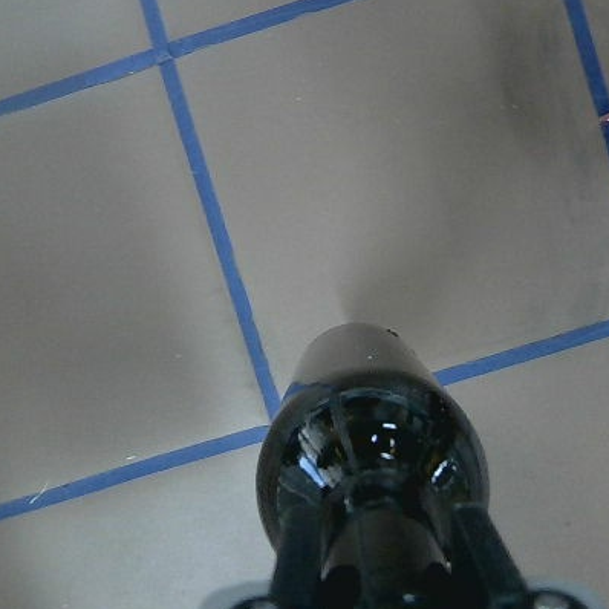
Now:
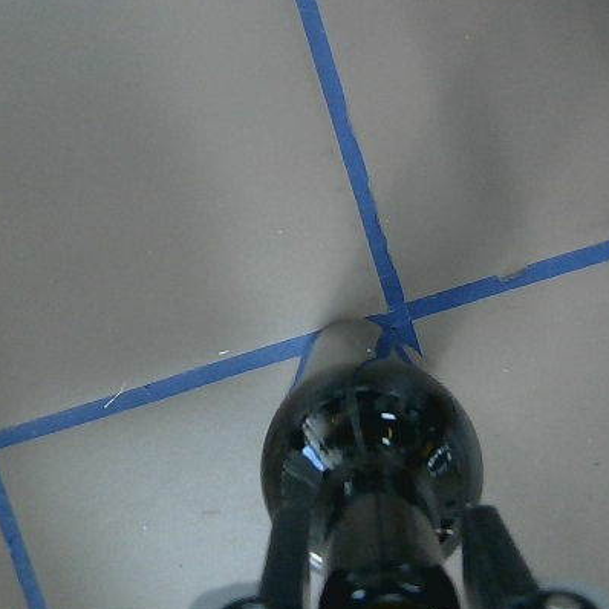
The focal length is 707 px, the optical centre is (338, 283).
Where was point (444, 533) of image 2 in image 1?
moved
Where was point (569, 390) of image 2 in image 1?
hidden
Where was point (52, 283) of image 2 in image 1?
out of view
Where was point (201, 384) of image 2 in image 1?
[112, 484]
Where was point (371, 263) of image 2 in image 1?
[255, 383]
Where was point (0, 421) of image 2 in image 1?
out of view
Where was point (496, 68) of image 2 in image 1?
[358, 222]
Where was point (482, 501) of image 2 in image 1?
hidden
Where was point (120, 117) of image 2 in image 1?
[43, 259]
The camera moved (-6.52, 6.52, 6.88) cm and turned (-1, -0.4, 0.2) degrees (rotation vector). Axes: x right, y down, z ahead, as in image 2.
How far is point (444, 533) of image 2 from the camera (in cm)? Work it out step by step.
Match in image 1: it moved, so can't triangulate
Estimated depth: about 18.9 cm
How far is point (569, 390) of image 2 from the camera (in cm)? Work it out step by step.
Match in image 1: hidden, so can't triangulate
Estimated depth: about 37.3 cm
